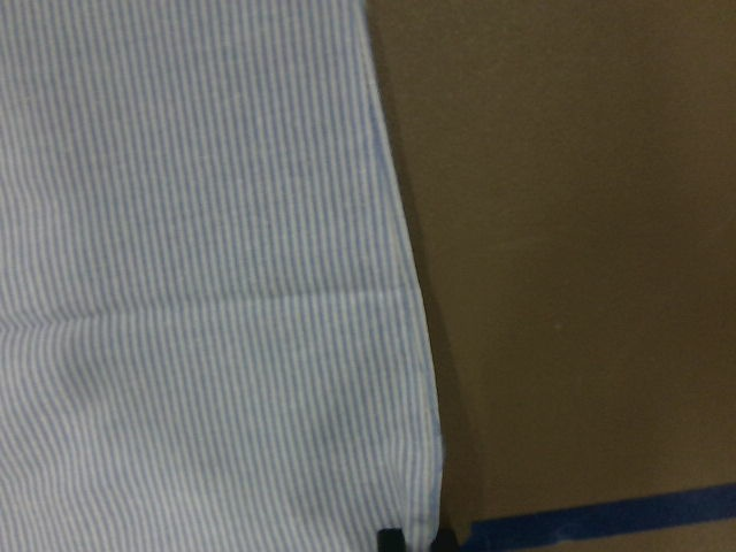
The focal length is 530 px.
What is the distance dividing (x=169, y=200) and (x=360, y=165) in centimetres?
5.2

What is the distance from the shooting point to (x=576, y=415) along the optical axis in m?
0.142

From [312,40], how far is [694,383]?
13.3 cm

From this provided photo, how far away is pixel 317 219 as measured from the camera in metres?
0.139

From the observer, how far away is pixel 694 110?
5.17 inches

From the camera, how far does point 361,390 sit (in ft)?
0.470

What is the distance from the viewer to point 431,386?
0.142m

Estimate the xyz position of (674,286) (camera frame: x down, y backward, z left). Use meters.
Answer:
(0.003, -0.137, -0.079)

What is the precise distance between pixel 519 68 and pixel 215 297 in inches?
3.87

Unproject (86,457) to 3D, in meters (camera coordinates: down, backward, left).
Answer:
(0.052, -0.151, 0.081)

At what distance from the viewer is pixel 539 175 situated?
135mm

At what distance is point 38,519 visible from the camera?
155 millimetres

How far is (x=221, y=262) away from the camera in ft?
0.465

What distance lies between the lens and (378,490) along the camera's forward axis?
146 millimetres

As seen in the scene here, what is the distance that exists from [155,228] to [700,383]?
0.150 metres

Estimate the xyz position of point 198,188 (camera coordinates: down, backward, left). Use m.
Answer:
(-0.023, -0.140, 0.045)

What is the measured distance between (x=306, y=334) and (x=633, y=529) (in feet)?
0.342

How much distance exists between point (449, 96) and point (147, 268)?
0.300 feet
